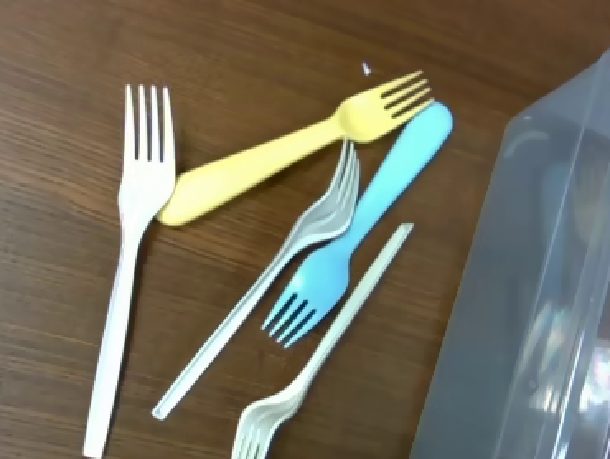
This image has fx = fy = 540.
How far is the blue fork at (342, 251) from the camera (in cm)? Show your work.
Physical size ≈ 15.7 cm
Endpoints: (275, 341), (449, 110)
Size in the image = √((449 - 275)² + (341 - 110)²) = 289 px
Distance from the camera = focal length × physical size / size in the image = 540 × 15.7 / 289 = 29.3 cm
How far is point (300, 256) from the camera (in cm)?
27.0
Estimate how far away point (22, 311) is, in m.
0.24
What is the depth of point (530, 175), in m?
0.26
